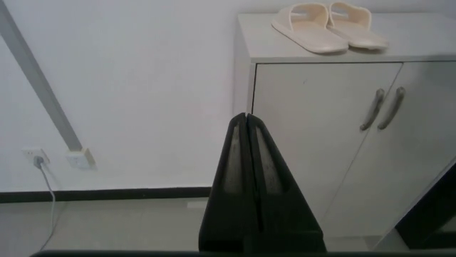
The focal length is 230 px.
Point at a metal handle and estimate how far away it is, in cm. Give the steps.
Position in the image: (383, 124)
Endpoints: (382, 129), (403, 87)
Apparent size = sqrt((403 - 382)^2 + (129 - 87)^2) = 47 px
Real size: about 9.8 cm
Depth = focal length * real size / apparent size = 230 * 9.8 / 47 = 48.0 cm
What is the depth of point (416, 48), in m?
0.443
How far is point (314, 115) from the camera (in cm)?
47.3
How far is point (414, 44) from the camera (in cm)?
46.3
